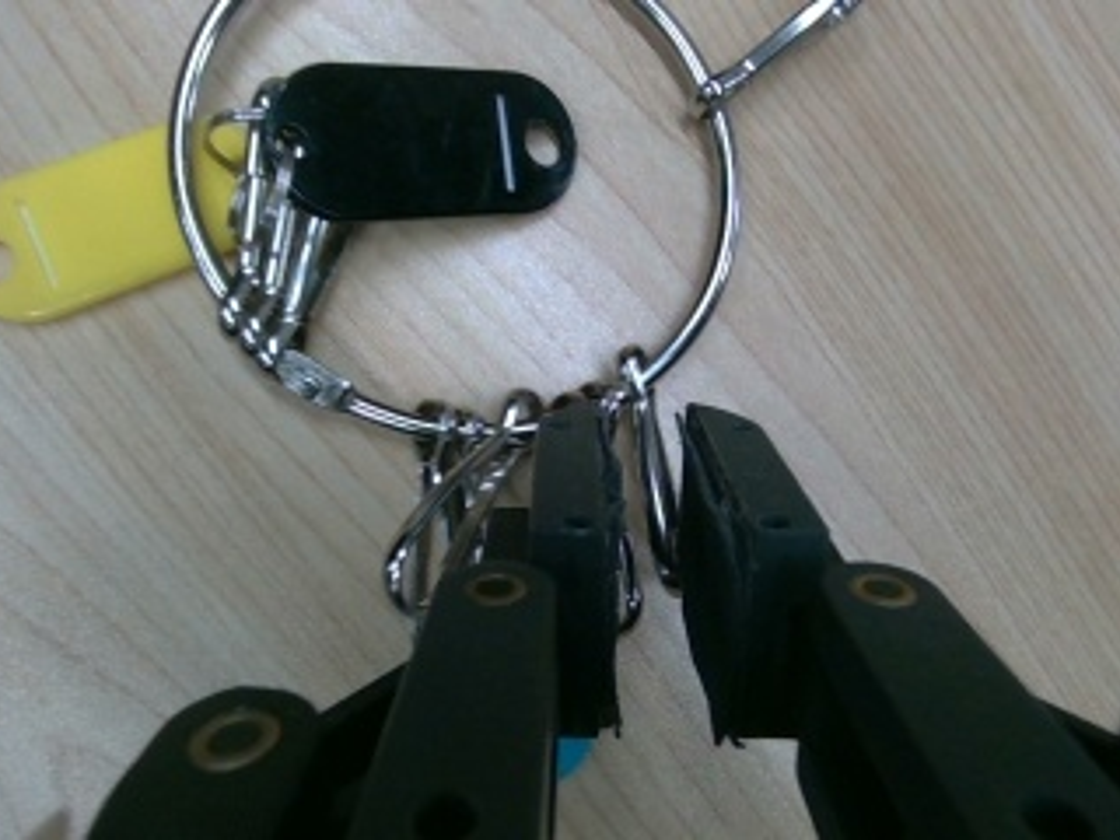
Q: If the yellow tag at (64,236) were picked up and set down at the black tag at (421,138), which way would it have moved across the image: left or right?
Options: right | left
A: right
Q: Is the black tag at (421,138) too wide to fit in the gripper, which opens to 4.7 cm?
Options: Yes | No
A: No
